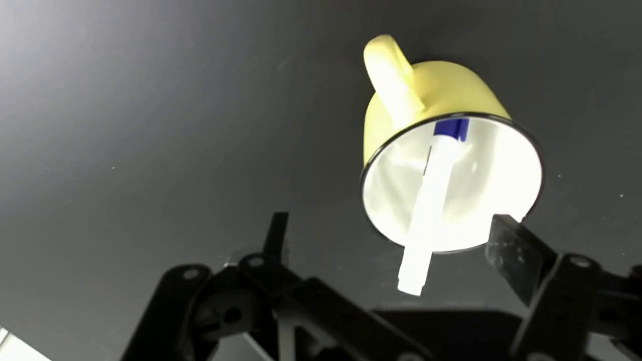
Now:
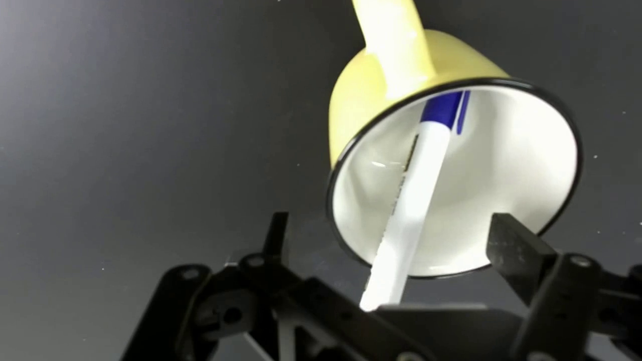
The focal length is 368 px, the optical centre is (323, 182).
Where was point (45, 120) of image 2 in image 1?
[203, 150]
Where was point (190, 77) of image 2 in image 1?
[310, 126]
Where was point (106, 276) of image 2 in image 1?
[219, 259]
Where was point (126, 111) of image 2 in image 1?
[260, 146]
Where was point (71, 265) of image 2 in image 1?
[196, 250]
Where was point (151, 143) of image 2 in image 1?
[273, 168]
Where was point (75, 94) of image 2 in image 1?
[228, 134]
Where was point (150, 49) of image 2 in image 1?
[285, 107]
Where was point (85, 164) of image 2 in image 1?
[223, 180]
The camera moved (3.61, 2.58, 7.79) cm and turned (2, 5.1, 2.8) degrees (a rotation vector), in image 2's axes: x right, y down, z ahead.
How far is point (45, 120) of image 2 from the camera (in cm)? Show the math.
Match in image 1: (203, 150)
Lens distortion: small
With the camera's turn undone = (203, 150) rotated by (-2, -5.1, -2.8) degrees = (165, 169)
Disparity in x = 165 - 45 = 120 px
Pixels from centre = 165 - 323 = -158 px
Depth = (focal length * move right - pixels from centre * move ahead) / disparity = (368 * 3.61 - (-158) * 7.79) / 120 = (1328.48 - (-1230.82)) / 120 = 2559.3 / 120 = 21.3 cm
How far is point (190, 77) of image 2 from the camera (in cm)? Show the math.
Match in image 1: (310, 126)
Lens distortion: small
With the camera's turn undone = (310, 126) rotated by (-2, -5.1, -2.8) degrees = (275, 140)
Disparity in x = 275 - 190 = 85 px
Pixels from centre = 275 - 323 = -48 px
Depth = (focal length * move right - pixels from centre * move ahead) / disparity = (368 * 3.61 - (-48) * 7.79) / 85 = (1328.48 - (-373.92)) / 85 = 1702.4 / 85 = 20.0 cm
